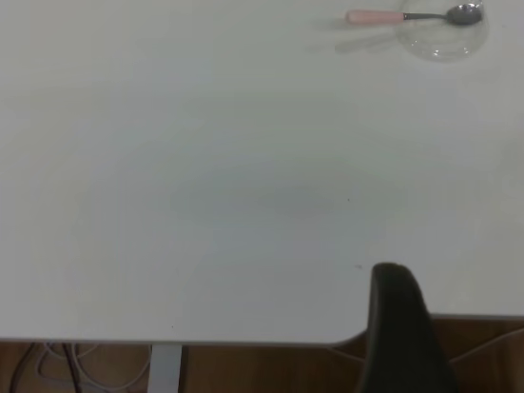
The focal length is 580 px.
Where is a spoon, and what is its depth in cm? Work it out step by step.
Position in the image: (465, 14)
Edge pixels: (346, 14), (482, 14)
Size in the image = 482 - 346 = 136 px
Physical size ≈ 13.2 cm
Depth = focal length × physical size / size in the image = 580 × 13.2 / 136 = 56.3 cm
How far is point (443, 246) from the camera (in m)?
0.478
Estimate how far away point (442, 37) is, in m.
0.564
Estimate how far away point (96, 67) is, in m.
0.553
